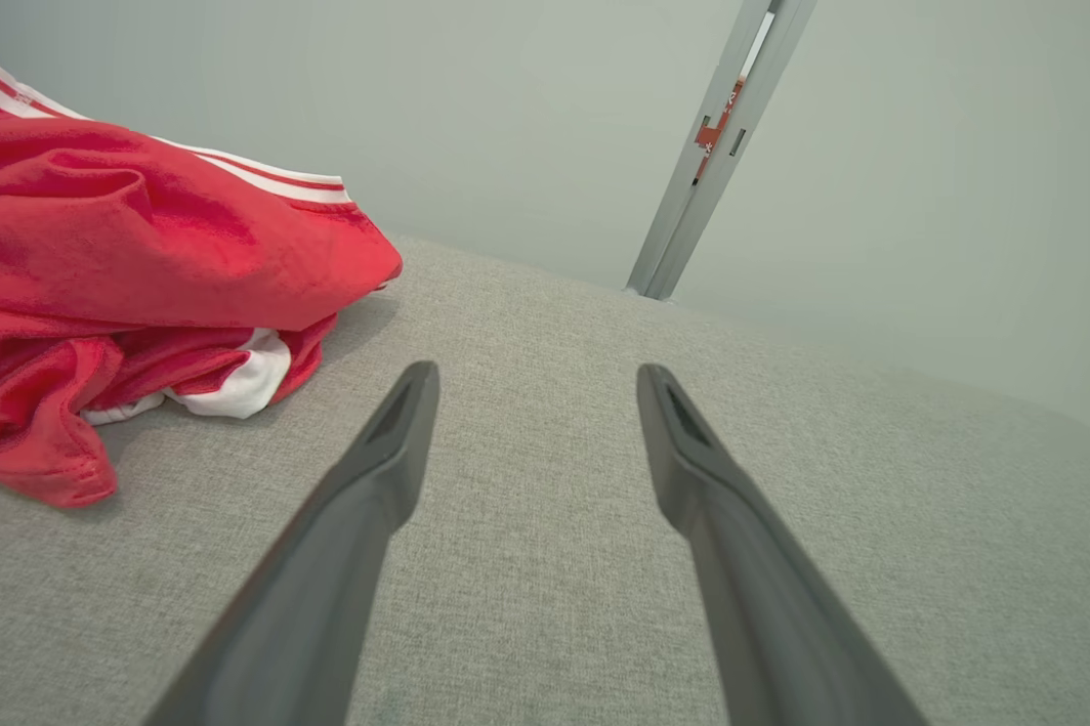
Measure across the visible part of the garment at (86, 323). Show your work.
Real size ≈ 14.1 cm
Opposite edges: (30, 493), (148, 136)
Size in the image = √((148 - 30)² + (493 - 136)²) = 376 px
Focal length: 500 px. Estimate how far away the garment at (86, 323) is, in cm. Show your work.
Distance = focal length × real size / size in the image = 500 × 14.1 / 376 = 18.8 cm
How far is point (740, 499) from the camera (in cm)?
7.3
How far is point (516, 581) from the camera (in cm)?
20.5
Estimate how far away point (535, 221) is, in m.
0.726
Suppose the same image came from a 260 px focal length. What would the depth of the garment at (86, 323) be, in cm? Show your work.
Distance = focal length × real size / size in the image = 260 × 14.1 / 376 = 9.8 cm
